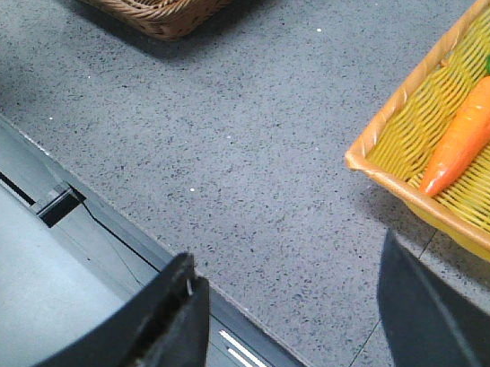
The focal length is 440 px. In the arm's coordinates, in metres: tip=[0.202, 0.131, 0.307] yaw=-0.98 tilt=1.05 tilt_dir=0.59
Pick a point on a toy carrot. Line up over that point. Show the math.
Toy carrot: pixel (488, 106)
Where the gripper would land: below the picture
Error right in the picture ≈ 0.163 m
Error up in the picture ≈ 0.214 m
Picture right, in the arm's axes = (cos(yaw), sin(yaw)) = (cos(-0.98), sin(-0.98)) = (0.557, -0.830)
Picture up, in the arm's axes = (-sin(yaw), cos(yaw)) = (0.830, 0.557)
Move = error right * picture right + error up * picture up = 0.163 * (0.557, -0.830) + 0.214 * (0.830, 0.557) = (0.268, -0.016) m
New position = tip + move = (0.202, 0.131) + (0.268, -0.016) = (0.470, 0.115) m
Length of the move = sqrt(0.268^2 + (-0.016)^2) = 0.268 m
Lined up before the move (within 0.02 m)? 0.268 >= 0.02, so no
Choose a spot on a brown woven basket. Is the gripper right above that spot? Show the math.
Brown woven basket: pixel (165, 10)
Where the gripper would land: below the picture
Error right in the picture ≈ -0.110 m
Error up in the picture ≈ 0.318 m
Picture right, in the arm's axes = (cos(yaw), sin(yaw)) = (cos(-0.98), sin(-0.98)) = (0.557, -0.830)
Picture up, in the arm's axes = (-sin(yaw), cos(yaw)) = (0.830, 0.557)
Move = error right * picture right + error up * picture up = -0.110 * (0.557, -0.830) + 0.318 * (0.830, 0.557) = (0.203, 0.268) m
New position = tip + move = (0.202, 0.131) + (0.203, 0.268) = (0.405, 0.399) m
Length of the move = sqrt(0.203^2 + 0.268^2) = 0.336 m
Lined up (within 0.02 m)? 0.336 >= 0.02, so no
